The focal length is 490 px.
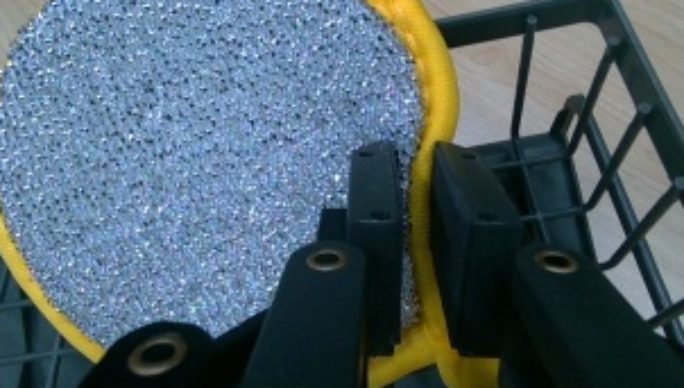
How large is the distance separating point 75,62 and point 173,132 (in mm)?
30

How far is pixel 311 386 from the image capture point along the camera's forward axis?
0.170ft

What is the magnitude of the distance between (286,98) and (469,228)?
4.7 centimetres

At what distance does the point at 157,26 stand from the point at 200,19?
0.011 m

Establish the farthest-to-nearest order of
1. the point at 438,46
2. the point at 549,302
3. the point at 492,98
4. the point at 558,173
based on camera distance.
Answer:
the point at 492,98
the point at 558,173
the point at 438,46
the point at 549,302

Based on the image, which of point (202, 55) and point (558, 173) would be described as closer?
point (202, 55)

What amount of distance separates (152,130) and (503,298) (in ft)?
0.273

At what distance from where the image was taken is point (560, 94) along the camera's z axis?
22.5 centimetres

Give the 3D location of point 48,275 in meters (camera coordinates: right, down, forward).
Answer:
(-0.073, 0.020, 0.129)

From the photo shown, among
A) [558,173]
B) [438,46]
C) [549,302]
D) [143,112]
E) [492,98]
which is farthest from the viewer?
[492,98]

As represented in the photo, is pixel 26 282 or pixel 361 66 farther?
pixel 26 282

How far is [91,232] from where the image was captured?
0.110 m

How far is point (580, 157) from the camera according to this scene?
0.686ft

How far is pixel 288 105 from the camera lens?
3.94 inches

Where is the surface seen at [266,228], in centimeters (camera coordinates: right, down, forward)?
(-1.6, 0.7, 10.7)

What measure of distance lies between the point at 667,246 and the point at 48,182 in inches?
8.25

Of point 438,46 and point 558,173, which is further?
point 558,173

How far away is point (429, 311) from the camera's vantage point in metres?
0.098

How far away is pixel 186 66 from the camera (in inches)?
4.51

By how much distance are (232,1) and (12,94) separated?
0.056m

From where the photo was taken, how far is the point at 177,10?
109mm

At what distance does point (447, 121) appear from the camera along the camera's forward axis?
0.099 m

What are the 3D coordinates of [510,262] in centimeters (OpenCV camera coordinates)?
(2.6, 1.1, 7.6)
